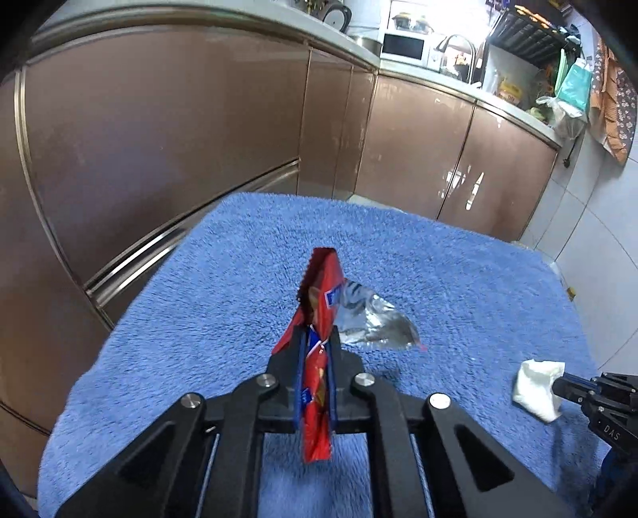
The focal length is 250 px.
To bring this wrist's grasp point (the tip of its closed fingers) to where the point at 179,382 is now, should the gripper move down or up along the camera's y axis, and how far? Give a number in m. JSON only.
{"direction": "down", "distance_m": 0.044}

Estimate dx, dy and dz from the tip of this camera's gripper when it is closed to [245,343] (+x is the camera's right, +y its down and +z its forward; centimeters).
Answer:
(-5.1, 2.0, 3.8)

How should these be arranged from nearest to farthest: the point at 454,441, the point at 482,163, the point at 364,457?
1. the point at 454,441
2. the point at 364,457
3. the point at 482,163

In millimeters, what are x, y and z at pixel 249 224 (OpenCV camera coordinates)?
(-77, -52, 278)

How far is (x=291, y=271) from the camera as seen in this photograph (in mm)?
228

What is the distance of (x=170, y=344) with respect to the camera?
0.16 meters

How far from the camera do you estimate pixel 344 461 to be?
0.373ft

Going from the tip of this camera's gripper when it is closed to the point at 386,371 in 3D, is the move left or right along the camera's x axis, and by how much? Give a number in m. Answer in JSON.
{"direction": "right", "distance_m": 0.052}

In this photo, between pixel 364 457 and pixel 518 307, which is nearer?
pixel 364 457

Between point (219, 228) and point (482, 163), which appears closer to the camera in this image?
point (219, 228)

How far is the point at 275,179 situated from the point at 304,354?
0.52m

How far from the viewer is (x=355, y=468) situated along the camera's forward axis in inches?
4.33

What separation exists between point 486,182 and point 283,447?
1196 mm

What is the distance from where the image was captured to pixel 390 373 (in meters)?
0.16

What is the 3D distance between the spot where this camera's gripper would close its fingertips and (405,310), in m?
0.11

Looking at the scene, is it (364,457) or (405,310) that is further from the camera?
(405,310)

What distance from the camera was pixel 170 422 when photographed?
0.05 metres

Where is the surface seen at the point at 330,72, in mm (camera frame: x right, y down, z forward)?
(43, -545, 520)

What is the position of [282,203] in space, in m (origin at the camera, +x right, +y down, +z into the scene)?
(-0.044, -0.086, 0.317)

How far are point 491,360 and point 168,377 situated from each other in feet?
0.88

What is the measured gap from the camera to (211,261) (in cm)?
22.7

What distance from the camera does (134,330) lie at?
15.7 cm

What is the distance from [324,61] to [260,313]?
2.111 ft

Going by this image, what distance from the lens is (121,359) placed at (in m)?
0.14

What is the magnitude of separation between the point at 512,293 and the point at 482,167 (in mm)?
908

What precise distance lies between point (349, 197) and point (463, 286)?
1.02 meters

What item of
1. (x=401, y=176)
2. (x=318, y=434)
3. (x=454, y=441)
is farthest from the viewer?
(x=401, y=176)
